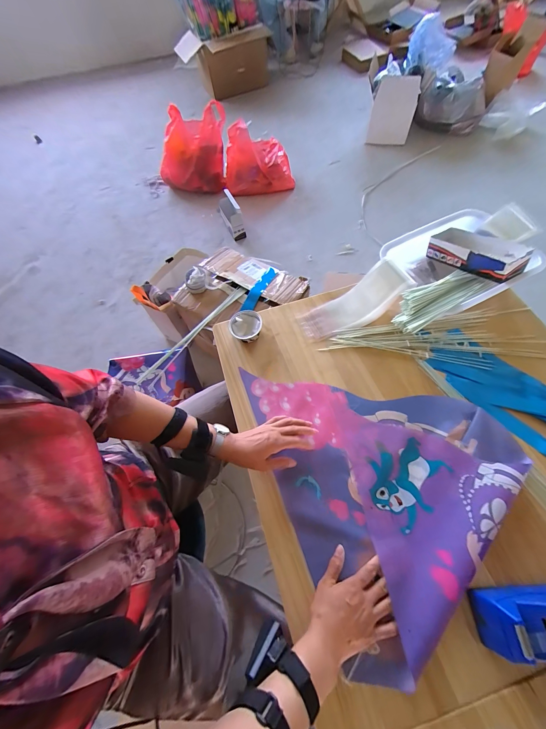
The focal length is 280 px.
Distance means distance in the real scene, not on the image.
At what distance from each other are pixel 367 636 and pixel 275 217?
1.835 metres

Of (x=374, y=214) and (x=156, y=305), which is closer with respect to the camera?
(x=156, y=305)

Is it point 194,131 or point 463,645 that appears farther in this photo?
point 194,131

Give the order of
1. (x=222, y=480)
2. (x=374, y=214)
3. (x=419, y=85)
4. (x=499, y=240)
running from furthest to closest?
(x=419, y=85), (x=374, y=214), (x=222, y=480), (x=499, y=240)

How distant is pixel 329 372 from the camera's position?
647mm

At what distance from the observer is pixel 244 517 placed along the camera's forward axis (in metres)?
1.020

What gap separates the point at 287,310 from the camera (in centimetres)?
73.5

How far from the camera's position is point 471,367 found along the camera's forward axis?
632mm

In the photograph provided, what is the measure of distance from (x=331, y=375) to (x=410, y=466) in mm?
241

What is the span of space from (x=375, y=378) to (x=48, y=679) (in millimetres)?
625

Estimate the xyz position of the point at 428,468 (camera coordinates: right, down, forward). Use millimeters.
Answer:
(306, 203, 543)

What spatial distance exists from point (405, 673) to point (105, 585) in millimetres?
474

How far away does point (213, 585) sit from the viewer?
1.704 feet

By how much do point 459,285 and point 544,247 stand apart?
1431 millimetres

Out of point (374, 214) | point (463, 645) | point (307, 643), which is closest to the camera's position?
point (307, 643)

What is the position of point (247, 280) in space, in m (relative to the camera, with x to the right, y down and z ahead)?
(-0.099, -0.319, 1.055)

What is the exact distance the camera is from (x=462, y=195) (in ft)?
5.875

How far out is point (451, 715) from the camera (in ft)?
1.319

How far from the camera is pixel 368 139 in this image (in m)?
2.034

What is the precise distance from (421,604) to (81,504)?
1.715 ft

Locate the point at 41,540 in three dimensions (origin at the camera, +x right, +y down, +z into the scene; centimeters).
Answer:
(-18.0, 13.7, 21.6)

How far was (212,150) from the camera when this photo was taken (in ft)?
6.009

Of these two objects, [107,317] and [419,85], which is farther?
[419,85]
